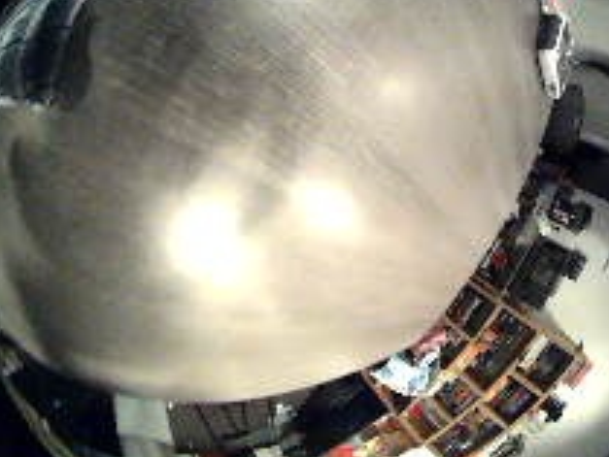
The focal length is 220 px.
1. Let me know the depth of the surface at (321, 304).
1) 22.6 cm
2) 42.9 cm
1)
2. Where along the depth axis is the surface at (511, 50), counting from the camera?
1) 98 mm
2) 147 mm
2)
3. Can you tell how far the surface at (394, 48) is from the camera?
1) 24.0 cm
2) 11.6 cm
2)
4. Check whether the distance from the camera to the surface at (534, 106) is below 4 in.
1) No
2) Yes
1)
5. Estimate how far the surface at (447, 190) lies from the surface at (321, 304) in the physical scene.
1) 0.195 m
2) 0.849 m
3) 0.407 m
1)
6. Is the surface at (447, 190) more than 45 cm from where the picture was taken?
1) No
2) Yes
1)
